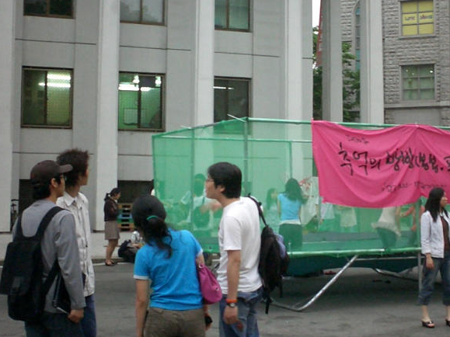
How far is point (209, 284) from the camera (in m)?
5.135
